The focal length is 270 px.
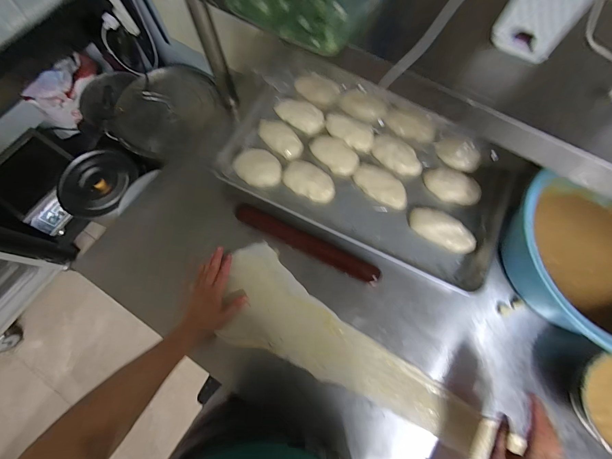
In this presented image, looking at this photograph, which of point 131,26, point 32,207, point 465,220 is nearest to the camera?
point 465,220

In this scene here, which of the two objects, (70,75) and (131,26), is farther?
(70,75)

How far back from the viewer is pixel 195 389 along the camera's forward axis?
121.9 cm

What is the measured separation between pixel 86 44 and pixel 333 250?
1.807 metres

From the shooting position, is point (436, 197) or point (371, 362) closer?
point (371, 362)

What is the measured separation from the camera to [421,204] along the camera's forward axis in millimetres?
609

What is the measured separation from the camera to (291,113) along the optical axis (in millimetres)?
662

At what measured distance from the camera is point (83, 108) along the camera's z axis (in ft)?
4.364

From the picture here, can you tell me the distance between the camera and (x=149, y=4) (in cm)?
106.5

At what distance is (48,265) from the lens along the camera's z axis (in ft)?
4.111

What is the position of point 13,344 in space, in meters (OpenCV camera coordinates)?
(-1.399, 0.550, 1.299)

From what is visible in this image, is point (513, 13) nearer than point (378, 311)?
Yes

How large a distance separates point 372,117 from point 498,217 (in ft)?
1.168

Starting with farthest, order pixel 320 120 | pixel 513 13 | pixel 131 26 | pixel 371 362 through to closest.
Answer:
1. pixel 131 26
2. pixel 320 120
3. pixel 371 362
4. pixel 513 13

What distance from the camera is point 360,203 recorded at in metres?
0.615

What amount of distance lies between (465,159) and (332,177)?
0.308 meters

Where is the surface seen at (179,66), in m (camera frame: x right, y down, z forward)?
(-0.565, -0.725, 1.211)

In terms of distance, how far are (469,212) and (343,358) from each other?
16.40 inches

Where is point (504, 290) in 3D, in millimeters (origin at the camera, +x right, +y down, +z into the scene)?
(405, 125, 553)

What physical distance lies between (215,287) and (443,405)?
475mm

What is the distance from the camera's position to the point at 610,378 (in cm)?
43.7

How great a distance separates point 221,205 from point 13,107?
5.363ft

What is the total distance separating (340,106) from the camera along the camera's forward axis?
0.675 meters
